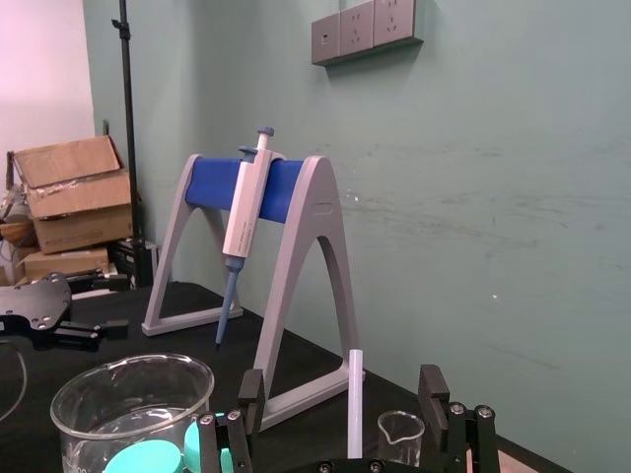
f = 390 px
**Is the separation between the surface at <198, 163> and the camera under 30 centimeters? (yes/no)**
No.

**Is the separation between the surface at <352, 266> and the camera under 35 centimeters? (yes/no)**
No.

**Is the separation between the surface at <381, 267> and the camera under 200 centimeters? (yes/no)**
Yes.

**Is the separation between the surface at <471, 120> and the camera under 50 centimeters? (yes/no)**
No.

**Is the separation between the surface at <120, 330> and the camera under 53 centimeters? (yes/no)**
Yes.

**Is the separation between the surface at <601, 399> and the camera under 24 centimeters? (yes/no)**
No.

